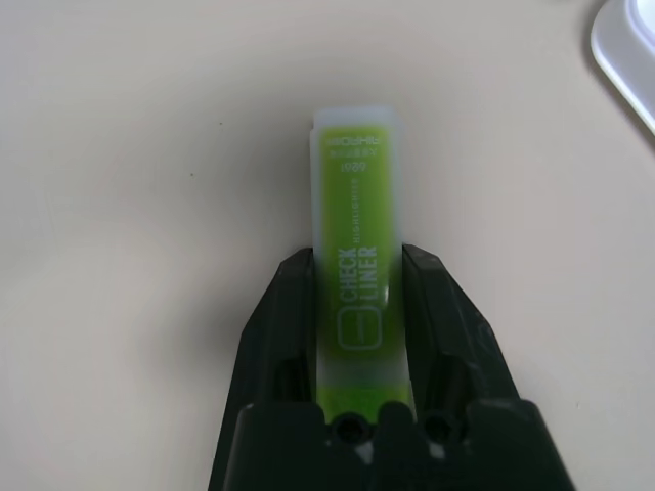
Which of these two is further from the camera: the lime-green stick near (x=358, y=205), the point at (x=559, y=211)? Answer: point at (x=559, y=211)
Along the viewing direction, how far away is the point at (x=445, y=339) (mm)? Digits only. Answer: 80
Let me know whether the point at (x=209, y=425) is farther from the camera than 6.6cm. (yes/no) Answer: Yes.
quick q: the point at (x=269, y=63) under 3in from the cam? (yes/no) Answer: No.
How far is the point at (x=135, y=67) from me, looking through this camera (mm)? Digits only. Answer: 128
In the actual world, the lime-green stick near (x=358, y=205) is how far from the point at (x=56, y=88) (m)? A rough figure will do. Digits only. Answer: 0.11
